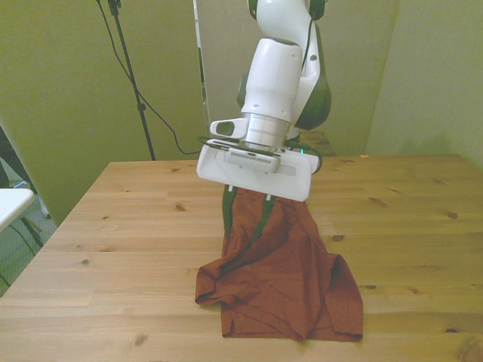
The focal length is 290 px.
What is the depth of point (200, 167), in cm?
52.7
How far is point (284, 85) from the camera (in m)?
0.466
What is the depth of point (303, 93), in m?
0.548
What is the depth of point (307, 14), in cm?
62.9
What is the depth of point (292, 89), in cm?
47.6
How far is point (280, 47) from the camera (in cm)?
46.0
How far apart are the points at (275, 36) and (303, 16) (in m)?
0.072
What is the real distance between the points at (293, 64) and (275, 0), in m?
0.250
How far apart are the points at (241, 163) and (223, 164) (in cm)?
3.3
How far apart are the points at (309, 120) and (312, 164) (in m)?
0.107
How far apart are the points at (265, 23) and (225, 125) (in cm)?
31.0
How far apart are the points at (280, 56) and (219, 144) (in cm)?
17.2
